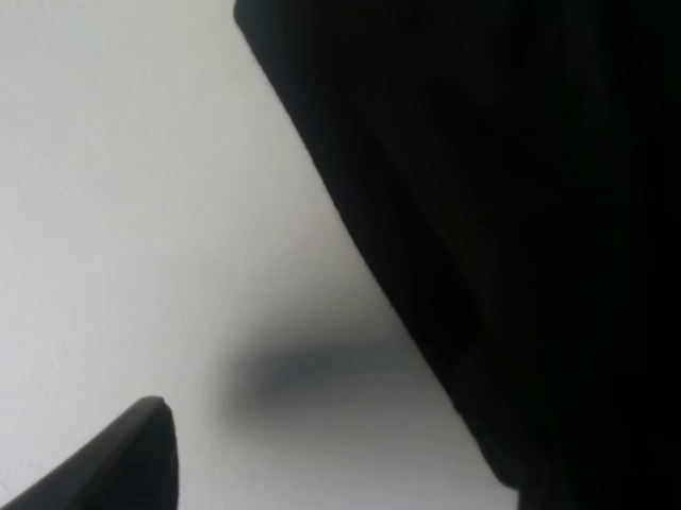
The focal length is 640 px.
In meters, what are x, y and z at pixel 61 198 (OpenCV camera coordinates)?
(-0.063, -0.013, 0.143)

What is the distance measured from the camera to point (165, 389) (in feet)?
0.495

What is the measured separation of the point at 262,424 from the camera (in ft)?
0.500

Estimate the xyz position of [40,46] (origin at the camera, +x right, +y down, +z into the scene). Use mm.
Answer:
(-65, -45, 137)

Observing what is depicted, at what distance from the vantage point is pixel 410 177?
140 millimetres

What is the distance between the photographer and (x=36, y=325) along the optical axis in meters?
0.147

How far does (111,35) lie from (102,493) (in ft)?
0.307

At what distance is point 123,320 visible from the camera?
14.8cm

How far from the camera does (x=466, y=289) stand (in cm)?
14.5

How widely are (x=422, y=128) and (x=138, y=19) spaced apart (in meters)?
0.064

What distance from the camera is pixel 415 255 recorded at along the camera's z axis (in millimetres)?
145

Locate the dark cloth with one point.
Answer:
[511,214]

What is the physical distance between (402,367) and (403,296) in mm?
17

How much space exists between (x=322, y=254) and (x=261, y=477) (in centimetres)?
5.6

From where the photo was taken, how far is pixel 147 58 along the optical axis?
0.138 metres
